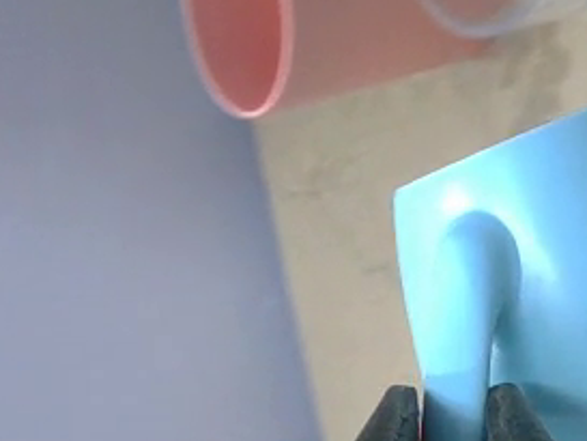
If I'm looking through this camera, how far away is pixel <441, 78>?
45.7 cm
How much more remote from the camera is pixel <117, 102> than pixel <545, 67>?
23.9 cm
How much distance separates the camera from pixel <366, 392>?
59.6 cm
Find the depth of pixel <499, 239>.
15.0 cm
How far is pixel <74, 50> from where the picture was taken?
62.1 cm
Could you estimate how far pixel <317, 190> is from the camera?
59.1 cm
